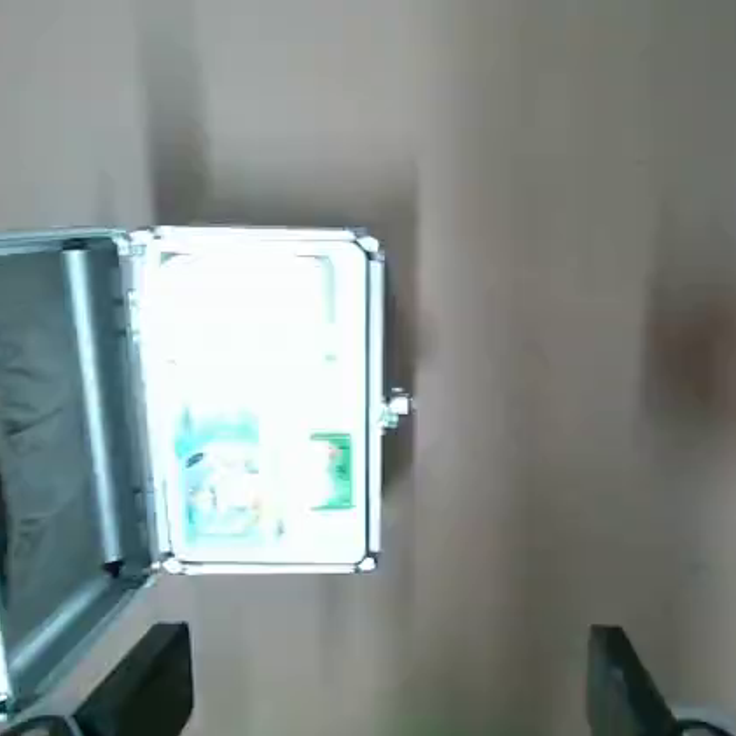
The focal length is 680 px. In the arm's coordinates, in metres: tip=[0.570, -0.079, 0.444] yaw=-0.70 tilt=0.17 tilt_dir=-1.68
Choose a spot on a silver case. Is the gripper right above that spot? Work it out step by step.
Silver case: at (224, 409)
Going straight down, the gripper lands at: (379, 362)
Gap right in the image ≈ -0.115 m
Gap up in the image ≈ -0.037 m
Image right, in the arm's axes = (cos(yaw), sin(yaw)) = (cos(-0.70), sin(-0.70)) = (0.765, -0.644)
Image up, in the arm's axes = (-sin(yaw), cos(yaw)) = (0.644, 0.765)
Move = gap right × image right + gap up × image up = -0.115 × (0.765, -0.644) + (-0.037) × (0.644, 0.765) = (-0.112, 0.046) m
Goal = tip + move = (0.570, -0.079) + (-0.112, 0.046) = (0.458, -0.033) m
Length of the move = √((-0.112)² + 0.046²) = 0.121 m
Lined up (within 0.02 m)? 0.121 ≥ 0.02, so no
